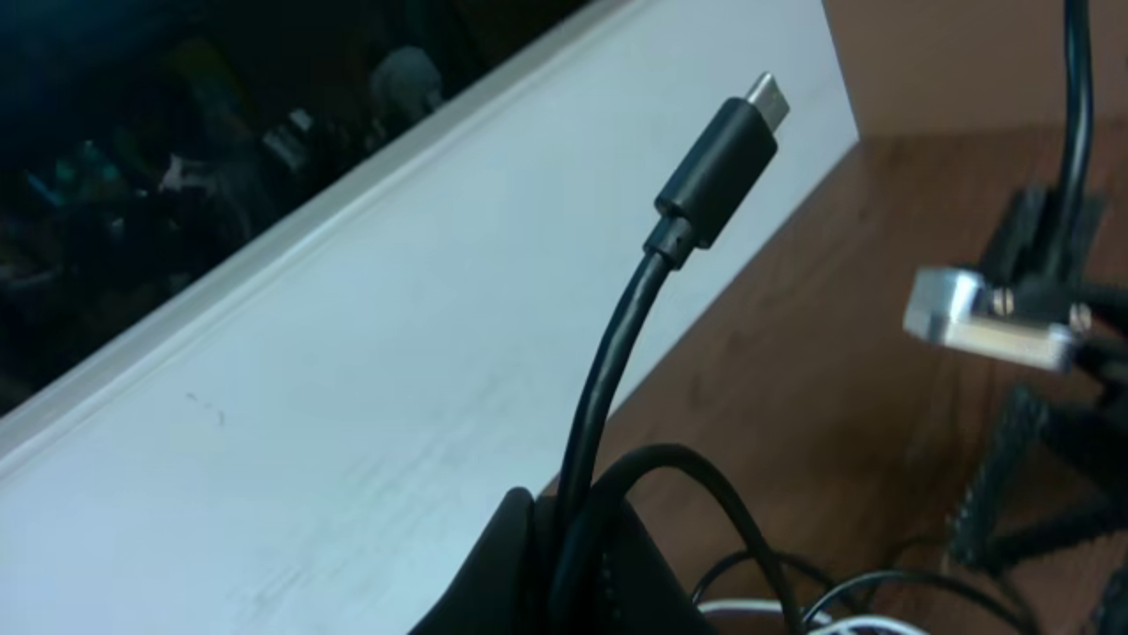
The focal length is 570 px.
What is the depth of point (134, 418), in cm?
41.1
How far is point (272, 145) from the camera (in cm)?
107.8
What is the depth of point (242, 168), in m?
1.056
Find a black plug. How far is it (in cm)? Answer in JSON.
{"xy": [727, 161], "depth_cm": 9.6}
